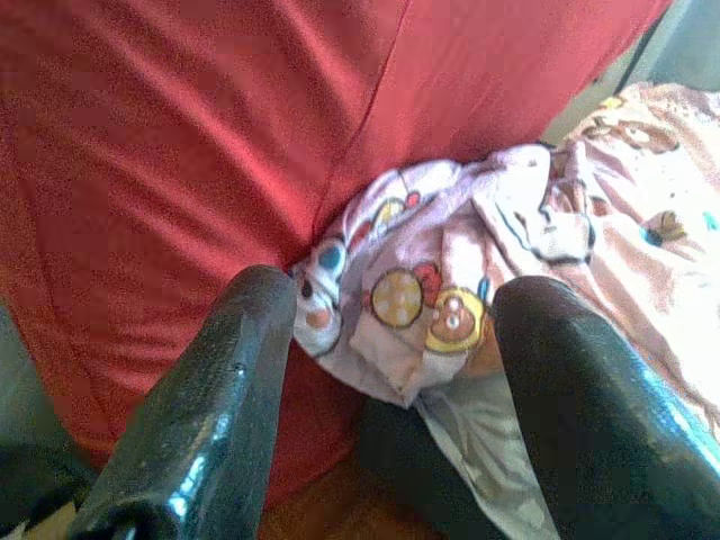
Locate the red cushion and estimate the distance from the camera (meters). [169, 146], 0.275 m
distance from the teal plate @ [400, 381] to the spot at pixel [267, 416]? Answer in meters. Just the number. not in the image
